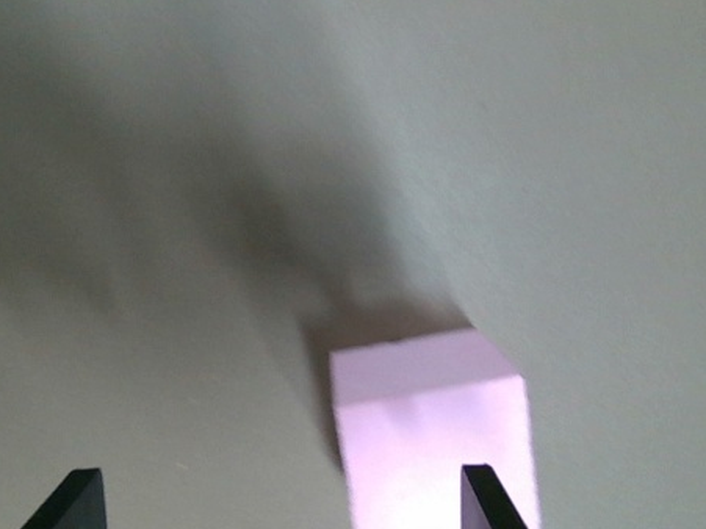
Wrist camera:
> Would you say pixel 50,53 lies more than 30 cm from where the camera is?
No.
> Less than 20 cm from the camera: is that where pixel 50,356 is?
No.
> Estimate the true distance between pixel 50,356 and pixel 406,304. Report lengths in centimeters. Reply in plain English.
Estimated: 14.7 cm.
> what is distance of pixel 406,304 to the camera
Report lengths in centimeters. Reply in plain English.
Roughly 25.0 cm from the viewpoint.
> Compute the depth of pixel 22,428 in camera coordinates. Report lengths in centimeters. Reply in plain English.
The camera is 24.5 cm from pixel 22,428.
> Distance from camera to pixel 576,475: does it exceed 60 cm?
No.
